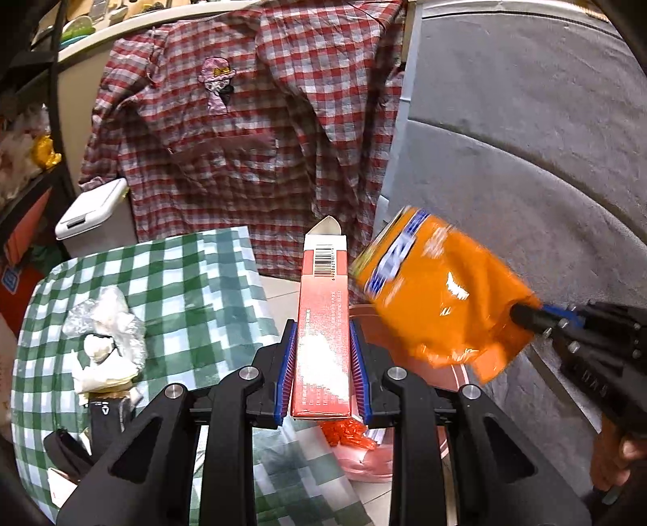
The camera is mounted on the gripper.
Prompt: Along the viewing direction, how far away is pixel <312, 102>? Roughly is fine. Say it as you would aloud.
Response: Three hundred seventy-one millimetres.

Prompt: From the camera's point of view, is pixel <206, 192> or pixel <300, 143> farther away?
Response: Pixel <206, 192>.

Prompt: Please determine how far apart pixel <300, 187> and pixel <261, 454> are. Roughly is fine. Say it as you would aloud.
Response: Five hundred thirty-eight millimetres.

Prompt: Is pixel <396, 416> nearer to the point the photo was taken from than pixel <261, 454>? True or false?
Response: True.

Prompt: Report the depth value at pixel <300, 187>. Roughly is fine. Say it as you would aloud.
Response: Five hundred seventy-six millimetres.

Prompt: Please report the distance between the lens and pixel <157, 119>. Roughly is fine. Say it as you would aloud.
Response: Four hundred forty-six millimetres.

